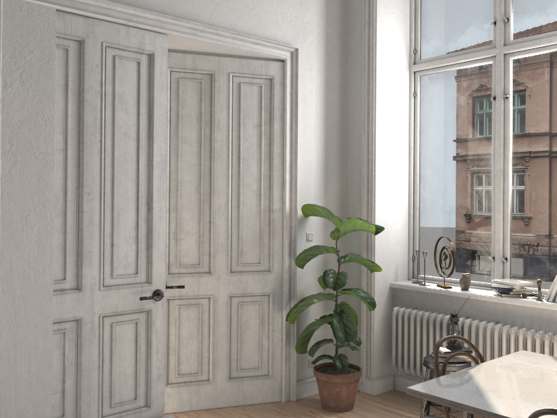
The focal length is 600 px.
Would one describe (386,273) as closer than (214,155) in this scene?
No

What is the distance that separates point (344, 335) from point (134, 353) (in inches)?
61.5

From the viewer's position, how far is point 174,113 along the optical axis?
4660 millimetres

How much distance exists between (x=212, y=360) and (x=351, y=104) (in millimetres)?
2500

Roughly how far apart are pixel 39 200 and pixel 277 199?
1.90 metres

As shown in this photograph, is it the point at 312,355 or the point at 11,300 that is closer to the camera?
the point at 11,300

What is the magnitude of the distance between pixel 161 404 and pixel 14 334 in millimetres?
1168

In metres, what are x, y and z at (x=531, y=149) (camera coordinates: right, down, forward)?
(1.96, -0.46, 4.54)

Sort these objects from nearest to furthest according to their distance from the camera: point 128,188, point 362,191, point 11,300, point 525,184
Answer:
point 11,300 → point 128,188 → point 525,184 → point 362,191

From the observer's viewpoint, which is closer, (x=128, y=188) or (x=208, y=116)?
(x=128, y=188)

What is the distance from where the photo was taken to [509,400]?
257 centimetres

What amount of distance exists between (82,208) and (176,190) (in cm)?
96

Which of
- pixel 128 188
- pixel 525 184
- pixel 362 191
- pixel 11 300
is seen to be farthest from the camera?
pixel 362 191

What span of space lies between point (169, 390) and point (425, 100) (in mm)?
3277

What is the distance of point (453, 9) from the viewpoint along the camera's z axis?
5067 mm

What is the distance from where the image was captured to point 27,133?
3592 mm

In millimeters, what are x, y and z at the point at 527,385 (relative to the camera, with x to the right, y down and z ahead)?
(1179, 835, 2787)

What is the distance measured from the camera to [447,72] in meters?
5.11

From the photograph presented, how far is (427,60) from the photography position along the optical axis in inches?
207

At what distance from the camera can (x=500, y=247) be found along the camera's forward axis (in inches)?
185

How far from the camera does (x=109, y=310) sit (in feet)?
13.0

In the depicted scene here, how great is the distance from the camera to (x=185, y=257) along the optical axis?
4702 millimetres

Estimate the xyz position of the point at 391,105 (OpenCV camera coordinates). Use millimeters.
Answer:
(998, -913, 5210)
